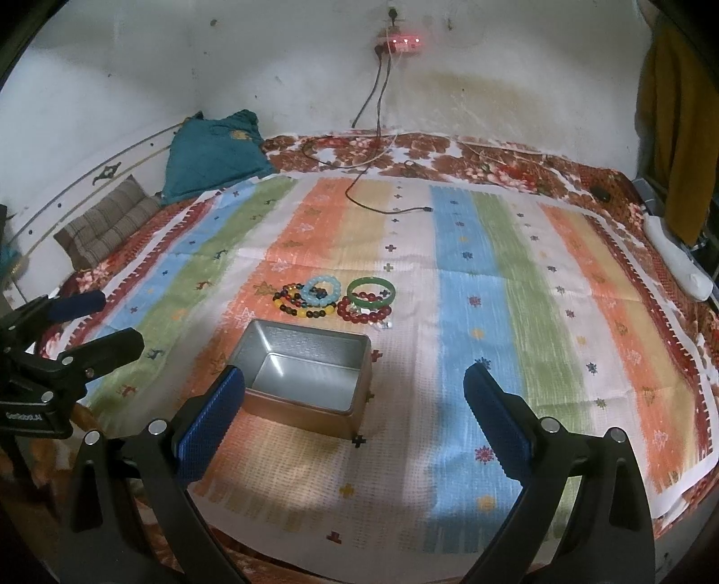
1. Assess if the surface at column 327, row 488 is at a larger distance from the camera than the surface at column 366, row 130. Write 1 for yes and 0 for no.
0
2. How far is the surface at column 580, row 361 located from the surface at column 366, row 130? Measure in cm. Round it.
~105 centimetres.
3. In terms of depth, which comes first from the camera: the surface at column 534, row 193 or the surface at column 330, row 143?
The surface at column 534, row 193.
